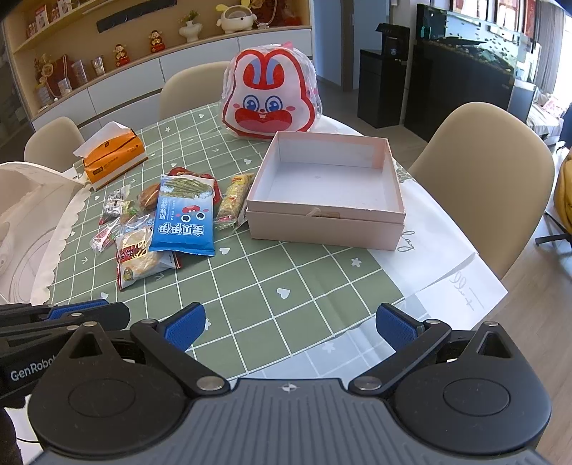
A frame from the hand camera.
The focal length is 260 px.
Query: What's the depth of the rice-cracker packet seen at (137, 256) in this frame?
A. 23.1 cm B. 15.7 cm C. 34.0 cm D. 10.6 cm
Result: C
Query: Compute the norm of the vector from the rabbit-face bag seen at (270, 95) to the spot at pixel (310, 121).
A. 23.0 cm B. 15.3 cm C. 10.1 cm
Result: C
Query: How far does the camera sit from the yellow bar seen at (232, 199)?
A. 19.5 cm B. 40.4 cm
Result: B
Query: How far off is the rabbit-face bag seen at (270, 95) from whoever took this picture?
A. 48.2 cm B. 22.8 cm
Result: A
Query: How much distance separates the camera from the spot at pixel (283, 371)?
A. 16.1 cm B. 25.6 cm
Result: B
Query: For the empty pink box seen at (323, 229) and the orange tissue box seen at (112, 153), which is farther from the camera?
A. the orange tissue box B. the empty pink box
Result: A
